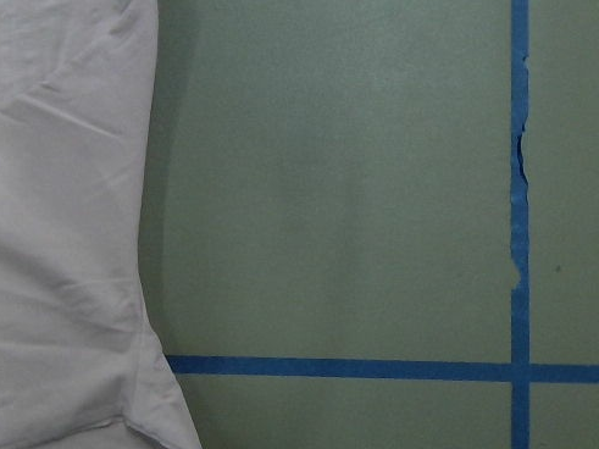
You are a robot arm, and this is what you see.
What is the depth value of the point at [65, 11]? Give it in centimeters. 31.7 centimeters
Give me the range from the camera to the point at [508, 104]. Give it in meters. 0.326 meters
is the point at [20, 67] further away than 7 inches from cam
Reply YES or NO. YES
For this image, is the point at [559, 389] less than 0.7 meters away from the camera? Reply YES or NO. YES
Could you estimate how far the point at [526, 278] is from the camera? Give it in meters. 0.317 meters
